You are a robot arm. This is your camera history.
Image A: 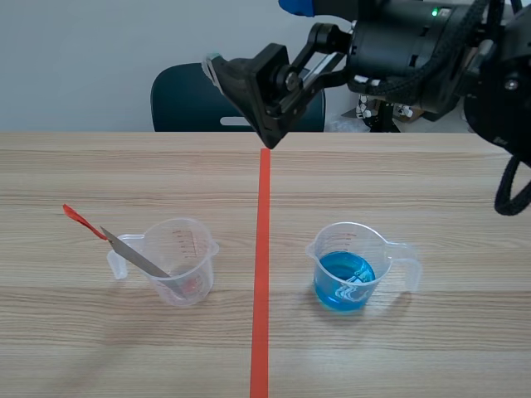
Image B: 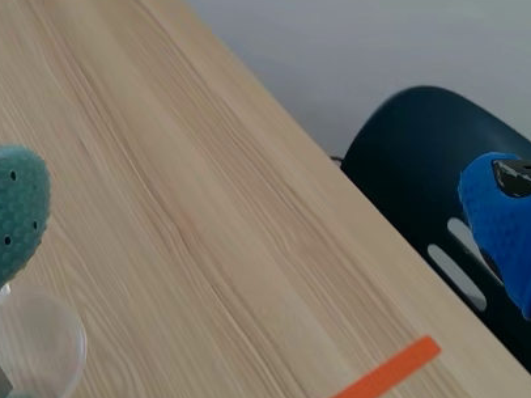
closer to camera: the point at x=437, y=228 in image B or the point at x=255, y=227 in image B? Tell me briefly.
Should be the point at x=255, y=227 in image B.
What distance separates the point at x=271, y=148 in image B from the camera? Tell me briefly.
About 609 mm.
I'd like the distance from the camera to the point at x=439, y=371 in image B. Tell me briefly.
I'd estimate 447 mm.
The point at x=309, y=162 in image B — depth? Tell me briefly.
The camera is 607 mm from the point at x=309, y=162 in image B.
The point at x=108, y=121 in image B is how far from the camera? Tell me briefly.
The depth is 578 mm.
